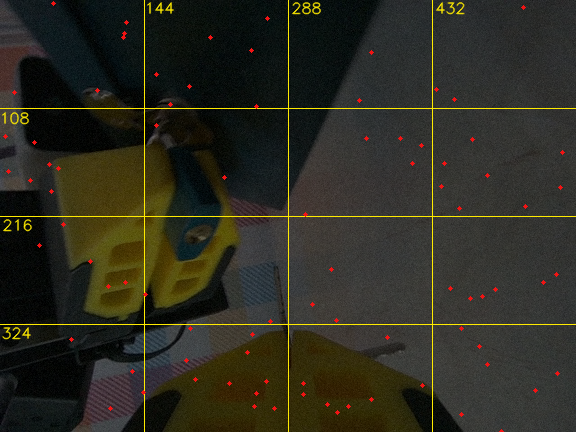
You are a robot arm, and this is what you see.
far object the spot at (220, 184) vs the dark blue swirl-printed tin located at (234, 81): The spot at (220, 184)
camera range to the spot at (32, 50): 72 centimetres
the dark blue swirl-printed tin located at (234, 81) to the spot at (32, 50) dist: 87 centimetres
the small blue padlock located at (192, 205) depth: 9 centimetres
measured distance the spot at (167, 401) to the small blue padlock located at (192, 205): 5 centimetres
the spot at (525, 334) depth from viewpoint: 11 centimetres
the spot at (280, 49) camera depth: 7 centimetres
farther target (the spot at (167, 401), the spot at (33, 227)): The spot at (33, 227)
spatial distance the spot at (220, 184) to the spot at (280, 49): 5 centimetres
